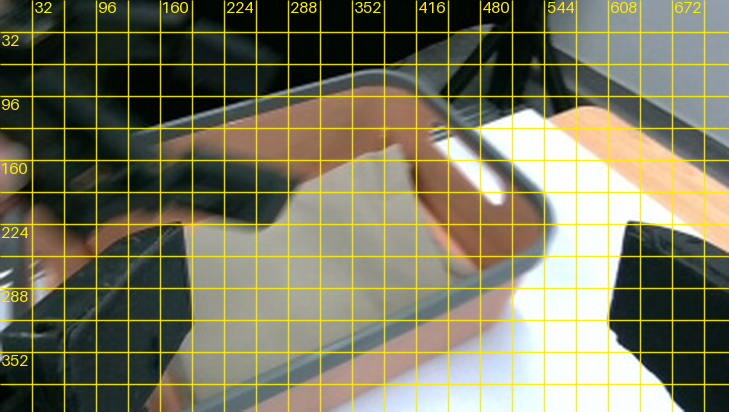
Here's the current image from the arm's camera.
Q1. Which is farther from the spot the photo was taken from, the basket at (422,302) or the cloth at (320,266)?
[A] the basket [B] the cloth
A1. [B] the cloth

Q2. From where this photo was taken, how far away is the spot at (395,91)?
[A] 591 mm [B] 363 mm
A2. [B] 363 mm

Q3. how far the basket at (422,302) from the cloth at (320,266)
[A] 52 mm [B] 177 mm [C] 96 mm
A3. [C] 96 mm

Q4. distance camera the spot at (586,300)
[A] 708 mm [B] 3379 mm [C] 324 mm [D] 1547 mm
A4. [C] 324 mm

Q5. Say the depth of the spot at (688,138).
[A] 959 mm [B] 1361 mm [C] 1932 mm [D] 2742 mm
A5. [B] 1361 mm

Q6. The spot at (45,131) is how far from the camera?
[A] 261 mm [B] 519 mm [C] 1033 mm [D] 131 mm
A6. [D] 131 mm

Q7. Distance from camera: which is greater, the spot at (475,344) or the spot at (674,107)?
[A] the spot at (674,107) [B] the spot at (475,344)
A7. [A] the spot at (674,107)

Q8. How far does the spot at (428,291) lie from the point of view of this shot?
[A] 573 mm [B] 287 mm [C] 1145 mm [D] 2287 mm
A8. [B] 287 mm

